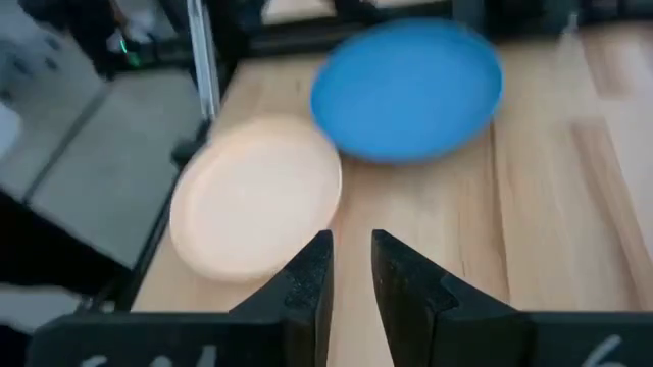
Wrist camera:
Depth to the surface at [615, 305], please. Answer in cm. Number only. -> 22.7
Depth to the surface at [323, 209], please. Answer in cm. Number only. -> 32.1
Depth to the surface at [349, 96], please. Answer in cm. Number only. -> 38.3
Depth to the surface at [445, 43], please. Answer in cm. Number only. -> 38.1
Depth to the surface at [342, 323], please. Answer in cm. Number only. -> 26.4
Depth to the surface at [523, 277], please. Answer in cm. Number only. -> 25.0
